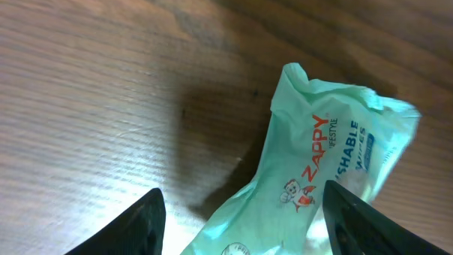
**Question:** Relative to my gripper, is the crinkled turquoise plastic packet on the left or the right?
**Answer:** right

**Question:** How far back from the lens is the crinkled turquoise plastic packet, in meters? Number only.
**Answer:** 0.102

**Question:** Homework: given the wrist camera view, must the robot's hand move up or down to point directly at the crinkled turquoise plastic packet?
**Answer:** up

